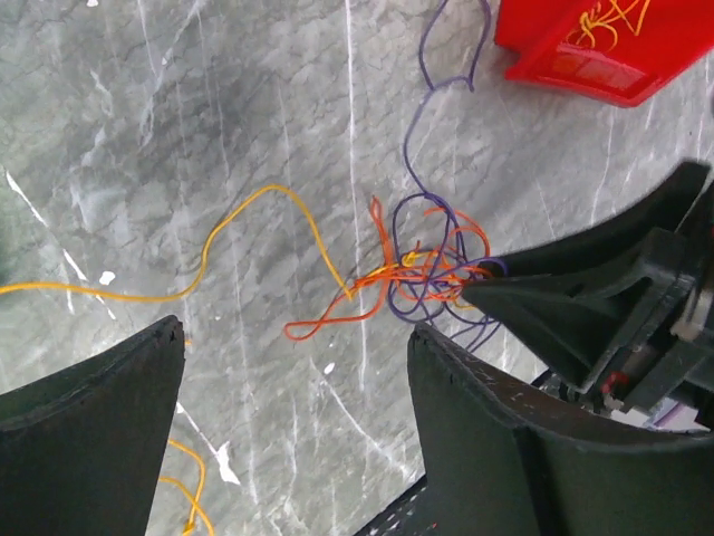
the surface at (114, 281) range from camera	22.5 cm
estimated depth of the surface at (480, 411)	8.6 cm
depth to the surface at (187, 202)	23.5 cm
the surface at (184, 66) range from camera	21.9 cm
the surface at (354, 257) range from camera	29.3 cm
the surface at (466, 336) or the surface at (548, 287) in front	The surface at (548, 287)
